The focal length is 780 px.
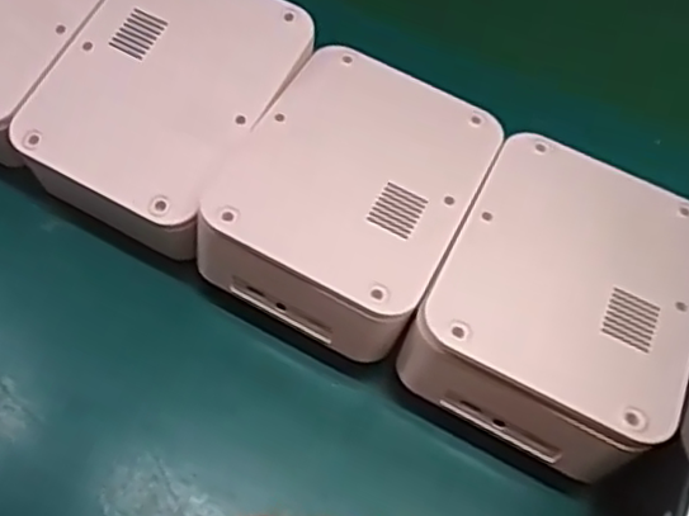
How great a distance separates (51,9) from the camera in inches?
14.00

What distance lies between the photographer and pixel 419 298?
308mm

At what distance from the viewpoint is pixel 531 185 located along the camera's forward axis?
347mm

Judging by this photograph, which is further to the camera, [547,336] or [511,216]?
[511,216]

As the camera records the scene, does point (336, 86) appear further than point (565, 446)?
Yes

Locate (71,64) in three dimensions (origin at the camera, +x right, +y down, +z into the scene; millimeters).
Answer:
(-126, -90, 349)

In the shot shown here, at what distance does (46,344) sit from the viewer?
34.6 centimetres

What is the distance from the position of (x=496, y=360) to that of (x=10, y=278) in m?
0.225

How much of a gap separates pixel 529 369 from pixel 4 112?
248 millimetres

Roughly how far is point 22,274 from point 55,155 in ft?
0.209

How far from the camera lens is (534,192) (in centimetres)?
34.6

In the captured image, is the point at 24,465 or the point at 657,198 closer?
the point at 24,465

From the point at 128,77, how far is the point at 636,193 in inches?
9.09

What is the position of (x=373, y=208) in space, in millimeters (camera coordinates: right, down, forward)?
(12, -21, 328)

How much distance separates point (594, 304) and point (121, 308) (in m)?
0.206

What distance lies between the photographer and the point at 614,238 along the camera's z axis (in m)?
0.339

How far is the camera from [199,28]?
1.182 ft

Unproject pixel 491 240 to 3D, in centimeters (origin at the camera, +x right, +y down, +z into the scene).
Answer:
(5.9, -0.7, 32.8)

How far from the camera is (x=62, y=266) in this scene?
364 millimetres

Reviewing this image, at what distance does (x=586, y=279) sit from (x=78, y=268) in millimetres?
228

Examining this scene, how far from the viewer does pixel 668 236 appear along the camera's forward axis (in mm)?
345
